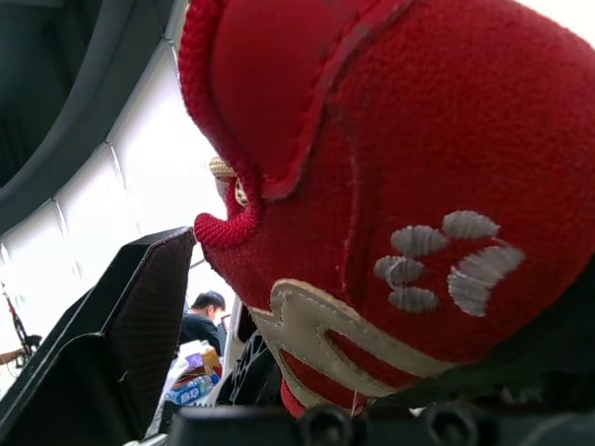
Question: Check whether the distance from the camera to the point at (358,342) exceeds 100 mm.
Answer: no

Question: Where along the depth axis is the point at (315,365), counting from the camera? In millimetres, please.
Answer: 81 mm

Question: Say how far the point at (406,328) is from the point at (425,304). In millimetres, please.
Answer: 6 mm

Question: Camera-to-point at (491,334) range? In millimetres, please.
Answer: 61 mm

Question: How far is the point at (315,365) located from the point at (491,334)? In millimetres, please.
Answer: 36 mm

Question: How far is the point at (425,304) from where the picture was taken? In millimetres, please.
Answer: 62 mm

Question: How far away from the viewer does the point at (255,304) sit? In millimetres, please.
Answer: 81 mm

